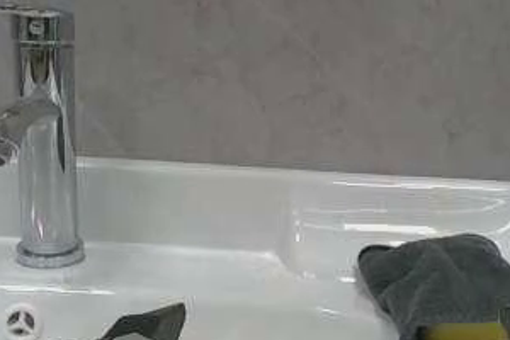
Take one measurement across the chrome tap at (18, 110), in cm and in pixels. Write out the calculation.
Physical size ≈ 19.5 cm
Opposite edges: (14, 3), (25, 265)
Apparent size = √((25 − 14)² + (265 − 3)²) = 262 px
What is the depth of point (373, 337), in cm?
45.5
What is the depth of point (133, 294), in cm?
47.6
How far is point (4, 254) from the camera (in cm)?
52.1
